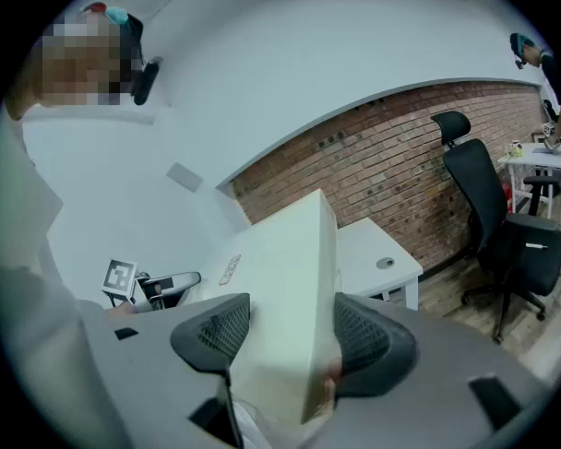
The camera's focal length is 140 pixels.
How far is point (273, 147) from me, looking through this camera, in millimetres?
820 millimetres.

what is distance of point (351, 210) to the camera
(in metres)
0.905 metres.

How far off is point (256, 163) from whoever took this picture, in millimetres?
1022 millimetres.

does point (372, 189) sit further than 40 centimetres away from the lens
Yep.

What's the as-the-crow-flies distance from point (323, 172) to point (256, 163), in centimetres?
51.1 centimetres.

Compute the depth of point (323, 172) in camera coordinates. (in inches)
35.7 inches.

